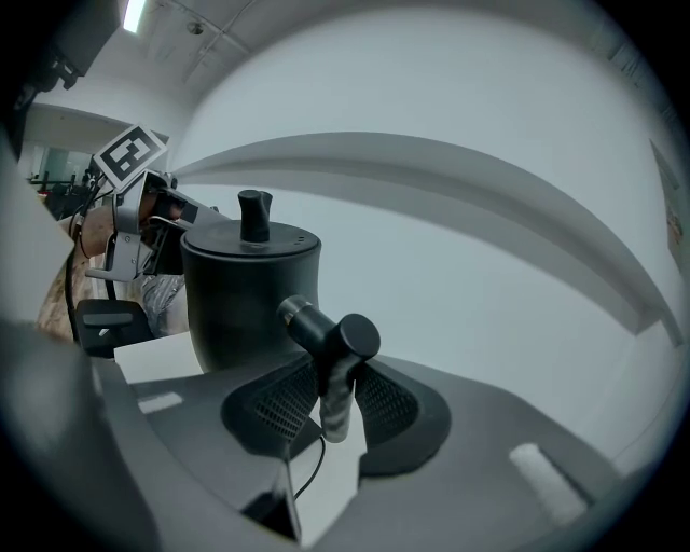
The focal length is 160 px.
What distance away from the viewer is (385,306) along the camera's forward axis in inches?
19.90

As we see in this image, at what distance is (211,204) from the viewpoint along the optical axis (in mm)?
1010

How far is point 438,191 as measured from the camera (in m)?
0.432

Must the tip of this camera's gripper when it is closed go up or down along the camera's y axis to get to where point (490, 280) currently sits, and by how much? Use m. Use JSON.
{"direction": "up", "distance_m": 0.032}

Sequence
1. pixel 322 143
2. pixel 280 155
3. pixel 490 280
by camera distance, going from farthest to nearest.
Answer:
pixel 280 155
pixel 322 143
pixel 490 280

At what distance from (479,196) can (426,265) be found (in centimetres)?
27.4

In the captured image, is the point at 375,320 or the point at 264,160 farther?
the point at 264,160

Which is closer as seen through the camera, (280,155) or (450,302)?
(450,302)

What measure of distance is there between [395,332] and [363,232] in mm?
344

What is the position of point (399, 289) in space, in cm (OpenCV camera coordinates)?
(17.5, 5.0, 48.8)

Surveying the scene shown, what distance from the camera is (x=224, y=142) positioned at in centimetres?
66.3

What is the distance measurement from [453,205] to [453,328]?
370 millimetres

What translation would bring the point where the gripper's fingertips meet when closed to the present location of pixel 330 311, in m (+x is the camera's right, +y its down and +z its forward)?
(-0.038, 0.085, 0.481)

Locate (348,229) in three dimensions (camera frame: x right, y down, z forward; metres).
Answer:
(0.021, -0.155, 0.555)

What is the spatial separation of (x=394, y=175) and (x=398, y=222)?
0.169 meters

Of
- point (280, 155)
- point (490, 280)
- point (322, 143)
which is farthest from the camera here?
point (280, 155)

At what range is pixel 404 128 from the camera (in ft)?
1.008

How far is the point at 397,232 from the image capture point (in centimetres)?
48.9

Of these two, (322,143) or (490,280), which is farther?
(322,143)

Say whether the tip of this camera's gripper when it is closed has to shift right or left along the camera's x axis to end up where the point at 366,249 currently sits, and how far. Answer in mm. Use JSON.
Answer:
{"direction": "right", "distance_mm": 84}

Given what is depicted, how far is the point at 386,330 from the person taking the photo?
504 millimetres

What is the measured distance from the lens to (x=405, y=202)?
475mm

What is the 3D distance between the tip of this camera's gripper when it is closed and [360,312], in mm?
445

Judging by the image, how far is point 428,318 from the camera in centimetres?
45.2

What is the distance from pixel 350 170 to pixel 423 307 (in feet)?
1.766

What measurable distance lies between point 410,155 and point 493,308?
1.657ft

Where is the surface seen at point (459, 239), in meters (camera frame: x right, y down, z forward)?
(0.343, -0.099, 0.414)
